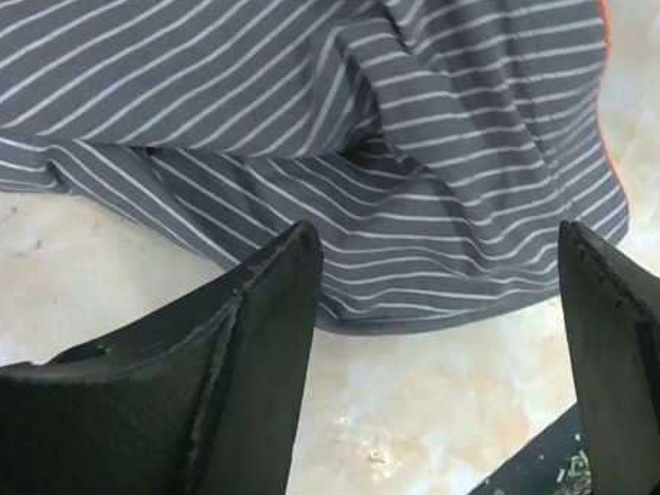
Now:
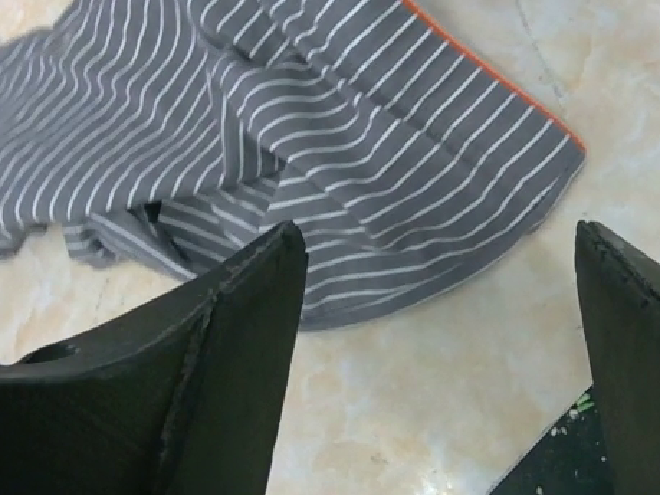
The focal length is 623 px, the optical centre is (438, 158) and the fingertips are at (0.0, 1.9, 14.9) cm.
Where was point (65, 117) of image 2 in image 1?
out of view
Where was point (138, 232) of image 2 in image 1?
[143, 179]
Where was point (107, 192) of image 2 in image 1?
[131, 122]
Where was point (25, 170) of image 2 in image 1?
out of view
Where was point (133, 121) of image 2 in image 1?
[170, 33]
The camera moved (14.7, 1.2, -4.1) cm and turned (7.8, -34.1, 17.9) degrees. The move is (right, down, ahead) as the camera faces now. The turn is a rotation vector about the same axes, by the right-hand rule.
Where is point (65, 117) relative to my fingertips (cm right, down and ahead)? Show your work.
Match in image 1: out of view, so can't triangulate
Depth ≈ 24.0 cm
Right of the camera = (x - centre x) * depth / focal length = (65 - 438) * 24.0 / 623 = -14.4 cm
Down from the camera = (y - centre y) * depth / focal length = (117 - 158) * 24.0 / 623 = -1.6 cm
Offset = (right, down, depth) - fingertips = (-14.4, -1.6, 24.0) - (0.0, 1.9, 14.9) = (-14.4, -3.5, 9.1) cm
Would the fingertips close on that exact spot? no
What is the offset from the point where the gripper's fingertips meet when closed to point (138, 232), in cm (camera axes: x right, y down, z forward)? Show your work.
Match in image 1: (143, 179)
Lens distortion: small
With the camera's turn undone = (143, 179) rotated by (-7.8, 34.1, -17.9) degrees = (560, 289)
Shift in x = 560 - 138 = 422 px
Pixels from centre = 560 - 438 = 122 px
Depth = (focal length * move right - pixels from centre * move ahead) / shift = (623 * 14.7 - 122 * (-4.1)) / 422 = (9158.1 - (-500.2)) / 422 = 9658.3 / 422 = 22.9 cm
Right of the camera = (x - centre x) * depth / focal length = (138 - 438) * 22.9 / 623 = -11.0 cm
Down from the camera = (y - centre y) * depth / focal length = (232 - 158) * 22.9 / 623 = 2.7 cm
Offset = (right, down, depth) - fingertips = (-11.0, 2.7, 22.9) - (0.0, 1.9, 14.9) = (-11.0, 0.8, 8.0) cm
Would the fingertips close on that exact spot? no
